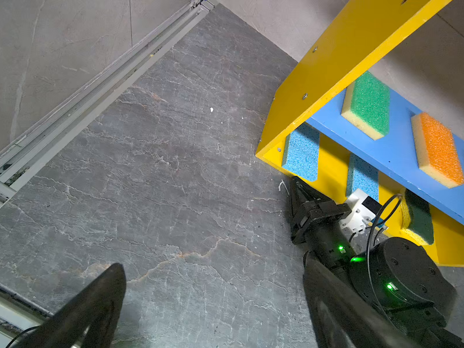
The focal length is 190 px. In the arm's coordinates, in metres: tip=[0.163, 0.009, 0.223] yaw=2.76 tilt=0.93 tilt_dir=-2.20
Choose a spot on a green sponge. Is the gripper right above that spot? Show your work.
Green sponge: at (365, 110)
Spot straight below the gripper: (166, 266)
Offset right in the picture ≈ 0.261 m
Offset up in the picture ≈ 0.201 m
Picture right, in the arm's axes = (cos(yaw), sin(yaw)) = (cos(2.76), sin(2.76)) = (-0.928, 0.372)
Picture up, in the arm's axes = (-sin(yaw), cos(yaw)) = (-0.372, -0.928)
Move = offset right × picture right + offset up × picture up = 0.261 × (-0.928, 0.372) + 0.201 × (-0.372, -0.928) = (-0.317, -0.089) m
Goal = tip + move = (0.163, 0.009) + (-0.317, -0.089) = (-0.154, -0.080) m
Distance to move = √((-0.317)² + (-0.089)²) = 0.329 m
Lined up (within 0.02 m)? 0.329 ≥ 0.02, so no
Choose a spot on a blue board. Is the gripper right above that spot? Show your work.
Blue board: at (389, 154)
Spot straight below the gripper: (166, 266)
Offset right in the picture ≈ 0.319 m
Offset up in the picture ≈ 0.151 m
Picture right, in the arm's axes = (cos(yaw), sin(yaw)) = (cos(2.76), sin(2.76)) = (-0.928, 0.372)
Picture up, in the arm's axes = (-sin(yaw), cos(yaw)) = (-0.372, -0.928)
Move = offset right × picture right + offset up × picture up = 0.319 × (-0.928, 0.372) + 0.151 × (-0.372, -0.928) = (-0.352, -0.021) m
Goal = tip + move = (0.163, 0.009) + (-0.352, -0.021) = (-0.189, -0.012) m
Distance to move = √((-0.352)² + (-0.021)²) = 0.353 m
Lined up (within 0.02 m)? 0.353 ≥ 0.02, so no
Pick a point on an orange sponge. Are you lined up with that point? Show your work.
Orange sponge: at (437, 154)
Spot straight below the gripper: (166, 266)
Offset right in the picture ≈ 0.404 m
Offset up in the picture ≈ 0.153 m
Picture right, in the arm's axes = (cos(yaw), sin(yaw)) = (cos(2.76), sin(2.76)) = (-0.928, 0.372)
Picture up, in the arm's axes = (-sin(yaw), cos(yaw)) = (-0.372, -0.928)
Move = offset right × picture right + offset up × picture up = 0.404 × (-0.928, 0.372) + 0.153 × (-0.372, -0.928) = (-0.432, 0.008) m
Goal = tip + move = (0.163, 0.009) + (-0.432, 0.008) = (-0.269, 0.017) m
Distance to move = √((-0.432)² + 0.008²) = 0.432 m
Lined up (within 0.02 m)? 0.432 ≥ 0.02, so no
